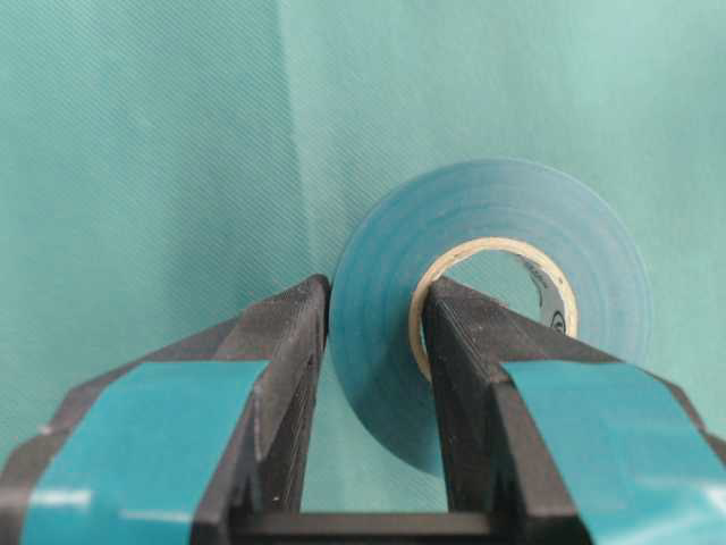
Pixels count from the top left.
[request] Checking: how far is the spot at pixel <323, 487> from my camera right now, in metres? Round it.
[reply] Depth: 0.21 m.
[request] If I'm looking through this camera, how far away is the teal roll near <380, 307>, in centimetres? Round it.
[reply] Roughly 15 cm.
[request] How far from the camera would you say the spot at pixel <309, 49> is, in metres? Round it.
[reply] Close to 0.23 m.
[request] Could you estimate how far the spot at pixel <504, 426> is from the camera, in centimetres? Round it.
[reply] Looks like 9 cm.
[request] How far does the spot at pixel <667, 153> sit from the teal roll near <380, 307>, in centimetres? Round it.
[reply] Somewhere around 13 cm.
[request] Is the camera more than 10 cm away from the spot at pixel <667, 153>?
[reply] Yes
